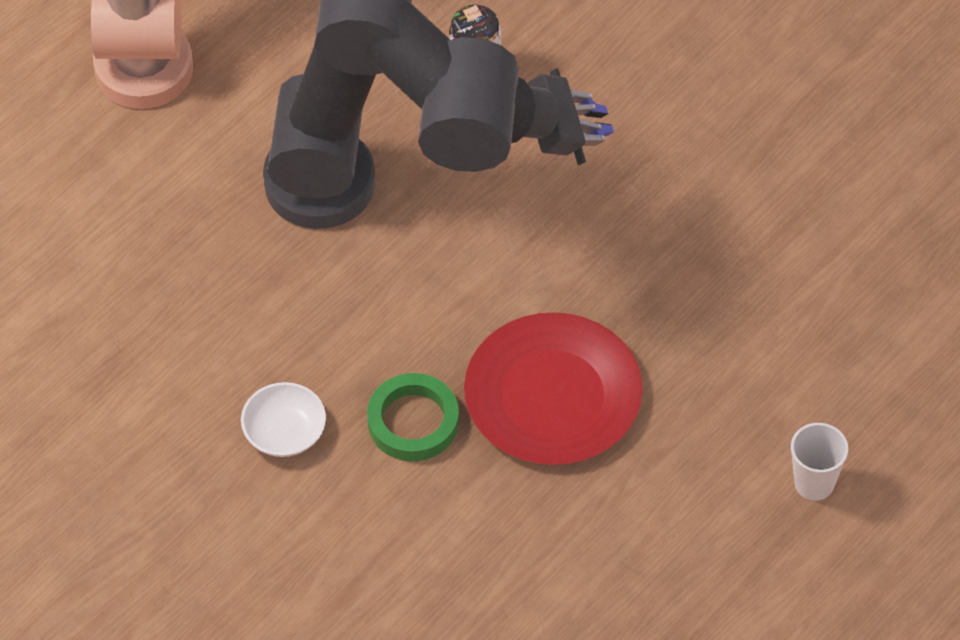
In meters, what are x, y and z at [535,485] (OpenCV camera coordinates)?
(0.066, 0.197, 4.105)

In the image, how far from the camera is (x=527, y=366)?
4.190 m

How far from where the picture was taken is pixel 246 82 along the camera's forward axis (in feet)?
14.534

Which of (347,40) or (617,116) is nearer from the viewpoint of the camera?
(347,40)

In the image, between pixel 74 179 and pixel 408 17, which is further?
pixel 74 179

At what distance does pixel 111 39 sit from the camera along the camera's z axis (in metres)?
4.314

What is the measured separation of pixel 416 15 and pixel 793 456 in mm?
674

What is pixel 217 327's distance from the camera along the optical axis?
423.0 centimetres

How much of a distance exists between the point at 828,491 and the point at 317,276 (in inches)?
27.17

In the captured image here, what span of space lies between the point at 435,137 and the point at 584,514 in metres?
0.489

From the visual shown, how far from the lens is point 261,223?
4312mm

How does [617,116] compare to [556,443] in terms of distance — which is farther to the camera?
[617,116]

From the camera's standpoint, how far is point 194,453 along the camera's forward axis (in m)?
4.134

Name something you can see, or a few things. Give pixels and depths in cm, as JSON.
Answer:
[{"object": "plate", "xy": [553, 388], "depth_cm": 417.3}]

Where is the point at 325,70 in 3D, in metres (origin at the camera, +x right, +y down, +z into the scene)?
(-0.182, -0.295, 4.084)

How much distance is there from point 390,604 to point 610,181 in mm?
655

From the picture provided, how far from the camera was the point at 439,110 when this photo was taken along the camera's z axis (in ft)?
12.909

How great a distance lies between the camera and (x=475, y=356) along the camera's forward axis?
4.182 metres
